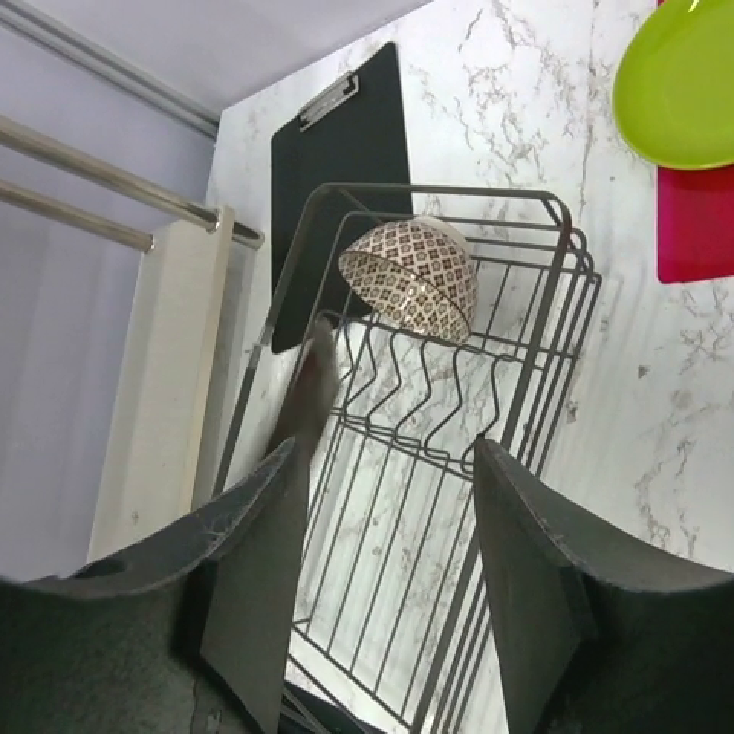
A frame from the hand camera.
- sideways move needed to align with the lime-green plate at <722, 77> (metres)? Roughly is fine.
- For the fingers to line up with the lime-green plate at <722, 77>, the hand should shift 0.22 metres right.
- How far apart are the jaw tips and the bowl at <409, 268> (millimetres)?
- From the fingertips, the distance to the bowl at <409, 268> comes to 268 millimetres.
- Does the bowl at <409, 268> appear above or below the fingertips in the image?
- The bowl at <409, 268> appears above the fingertips in the image.
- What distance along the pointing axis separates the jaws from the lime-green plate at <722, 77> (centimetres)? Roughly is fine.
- Along the tool axis, the lime-green plate at <722, 77> sits beyond the tool tip by 33 centimetres.
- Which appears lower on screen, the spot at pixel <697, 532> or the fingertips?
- In the picture, the spot at pixel <697, 532> appears lower than the fingertips.
